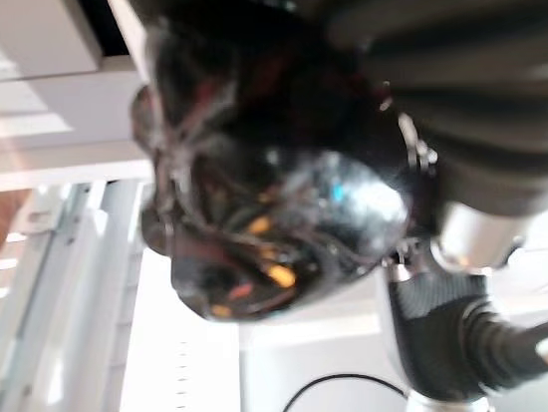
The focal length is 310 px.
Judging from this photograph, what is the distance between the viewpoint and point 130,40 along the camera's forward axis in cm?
14.9

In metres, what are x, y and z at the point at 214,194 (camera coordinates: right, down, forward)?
(-0.012, -0.002, 0.065)

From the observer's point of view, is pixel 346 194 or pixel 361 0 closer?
pixel 361 0

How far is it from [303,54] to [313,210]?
32mm

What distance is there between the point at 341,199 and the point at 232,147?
0.027 metres

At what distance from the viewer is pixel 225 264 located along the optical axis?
0.228 feet

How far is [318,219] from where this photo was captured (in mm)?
71

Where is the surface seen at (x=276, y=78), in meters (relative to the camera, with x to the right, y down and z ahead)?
(0.001, -0.025, 0.063)

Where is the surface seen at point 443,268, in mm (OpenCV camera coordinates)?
(62, 23, 109)

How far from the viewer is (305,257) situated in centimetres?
7.3

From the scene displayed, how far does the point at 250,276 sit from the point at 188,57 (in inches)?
1.82

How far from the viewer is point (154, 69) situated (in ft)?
0.221

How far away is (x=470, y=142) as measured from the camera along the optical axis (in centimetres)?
6.2

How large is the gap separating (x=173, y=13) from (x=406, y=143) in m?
0.057

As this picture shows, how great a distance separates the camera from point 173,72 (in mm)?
65

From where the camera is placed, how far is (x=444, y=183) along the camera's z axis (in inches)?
3.14

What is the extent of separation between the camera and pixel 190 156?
0.066 meters

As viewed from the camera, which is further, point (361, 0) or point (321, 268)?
point (321, 268)

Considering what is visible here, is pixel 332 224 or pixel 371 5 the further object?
pixel 332 224

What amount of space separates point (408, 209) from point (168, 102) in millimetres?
65
